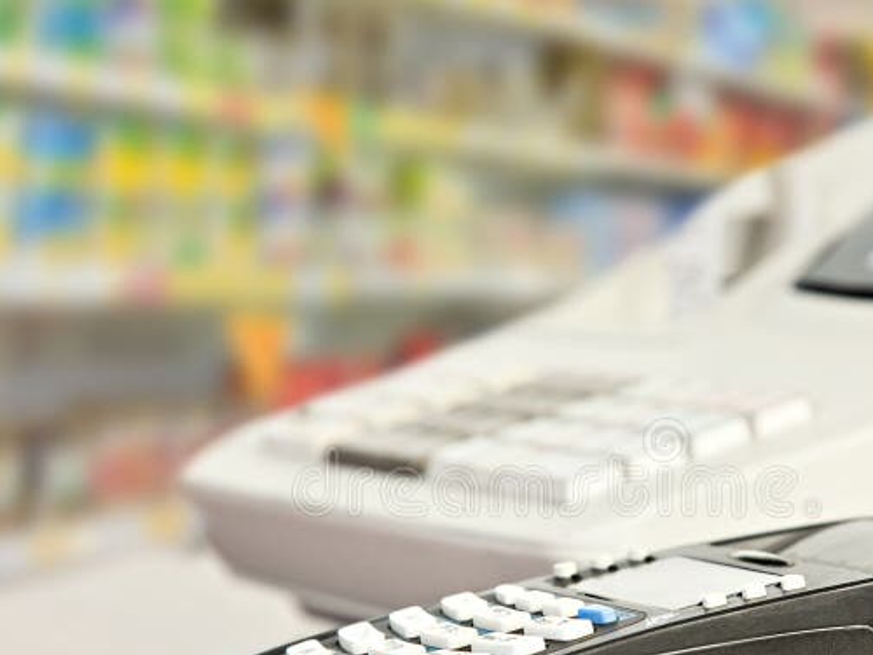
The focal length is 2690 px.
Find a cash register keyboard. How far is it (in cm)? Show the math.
Location: (535, 428)
Edges: (262, 439), (807, 418)
Apparent span = sqrt((807 - 262)**2 + (439 - 418)**2) = 545 px
Actual span ~ 15.3 cm
Distance = focal length * actual span / apparent span = 2690 * 15.3 / 545 = 75.5 cm
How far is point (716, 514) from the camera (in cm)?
68.5
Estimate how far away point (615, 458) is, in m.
0.697
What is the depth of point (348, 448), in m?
0.796
